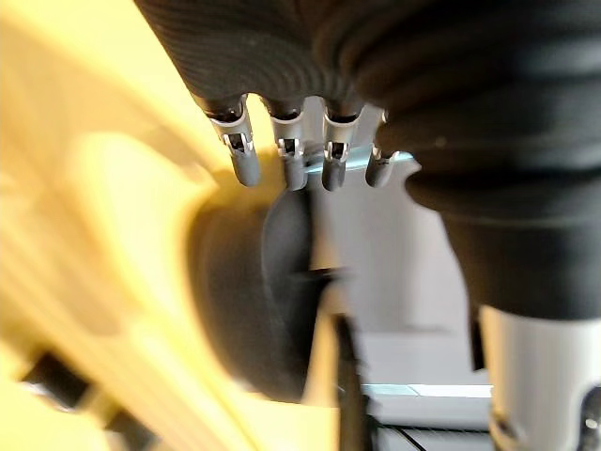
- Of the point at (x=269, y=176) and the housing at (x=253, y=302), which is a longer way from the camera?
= point at (x=269, y=176)
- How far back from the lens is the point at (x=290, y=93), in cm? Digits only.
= 9.2
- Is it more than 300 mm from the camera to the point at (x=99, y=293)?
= No
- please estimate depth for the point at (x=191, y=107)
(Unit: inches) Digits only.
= 8.1
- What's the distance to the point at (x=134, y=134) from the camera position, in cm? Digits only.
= 17.2
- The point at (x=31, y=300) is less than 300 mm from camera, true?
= Yes
